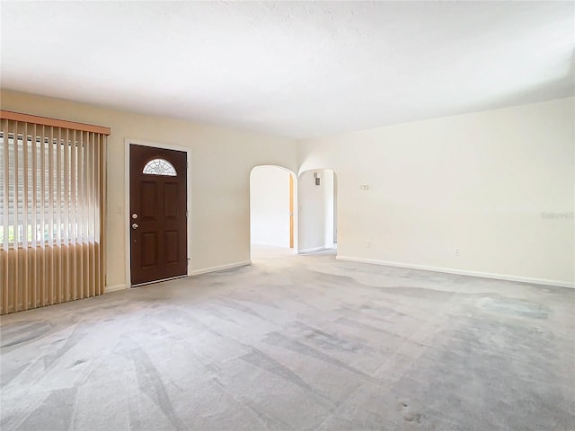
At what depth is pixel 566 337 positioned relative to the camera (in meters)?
2.89

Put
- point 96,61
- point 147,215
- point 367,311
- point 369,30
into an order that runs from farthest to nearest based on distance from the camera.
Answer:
point 147,215 > point 367,311 > point 96,61 > point 369,30

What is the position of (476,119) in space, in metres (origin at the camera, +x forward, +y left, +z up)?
(5.11, -3.02, 1.53)

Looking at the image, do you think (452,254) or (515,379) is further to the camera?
(452,254)

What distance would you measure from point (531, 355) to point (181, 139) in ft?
16.9

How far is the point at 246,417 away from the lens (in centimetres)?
186

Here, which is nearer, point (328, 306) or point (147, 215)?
point (328, 306)

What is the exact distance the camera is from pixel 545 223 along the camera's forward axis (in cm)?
462

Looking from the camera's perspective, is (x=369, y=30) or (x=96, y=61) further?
(x=96, y=61)

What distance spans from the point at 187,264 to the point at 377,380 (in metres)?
3.94

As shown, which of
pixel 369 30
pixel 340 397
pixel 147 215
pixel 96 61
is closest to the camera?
pixel 340 397

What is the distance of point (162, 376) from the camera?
2287 mm

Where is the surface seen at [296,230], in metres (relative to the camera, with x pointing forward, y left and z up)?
(7.70, -0.23, -0.36)

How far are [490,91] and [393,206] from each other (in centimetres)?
254

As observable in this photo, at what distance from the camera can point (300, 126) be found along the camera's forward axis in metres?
5.82

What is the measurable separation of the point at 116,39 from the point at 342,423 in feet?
10.4

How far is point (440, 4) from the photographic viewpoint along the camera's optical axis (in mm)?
2174

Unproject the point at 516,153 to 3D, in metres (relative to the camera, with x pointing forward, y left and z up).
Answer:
(4.81, -3.44, 0.93)

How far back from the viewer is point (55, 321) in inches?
133

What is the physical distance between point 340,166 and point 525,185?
318cm

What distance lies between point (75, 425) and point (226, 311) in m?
1.91

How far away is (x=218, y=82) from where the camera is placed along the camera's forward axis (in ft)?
11.6

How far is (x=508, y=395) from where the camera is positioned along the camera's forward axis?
6.73ft
